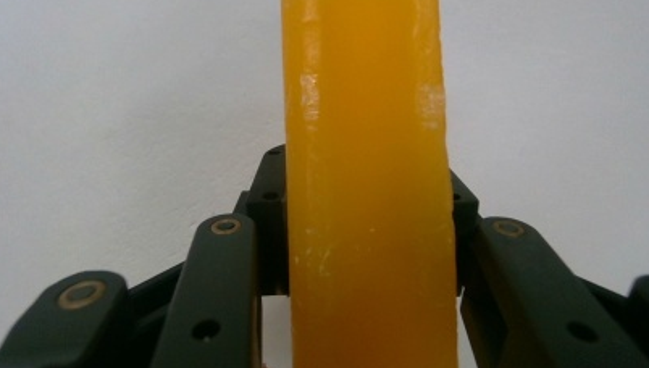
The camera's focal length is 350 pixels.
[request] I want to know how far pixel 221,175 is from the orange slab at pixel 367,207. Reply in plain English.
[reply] The distance is about 9.6cm.
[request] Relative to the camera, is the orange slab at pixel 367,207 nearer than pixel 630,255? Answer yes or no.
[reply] Yes
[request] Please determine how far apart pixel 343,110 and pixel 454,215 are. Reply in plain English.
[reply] They're about 3.6cm apart.
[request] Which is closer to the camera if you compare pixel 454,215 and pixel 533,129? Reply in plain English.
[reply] Pixel 454,215 is the nearer one.
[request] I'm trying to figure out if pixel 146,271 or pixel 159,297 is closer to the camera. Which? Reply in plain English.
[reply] Going with pixel 159,297.
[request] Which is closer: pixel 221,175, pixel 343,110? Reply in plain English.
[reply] Pixel 343,110 is closer.
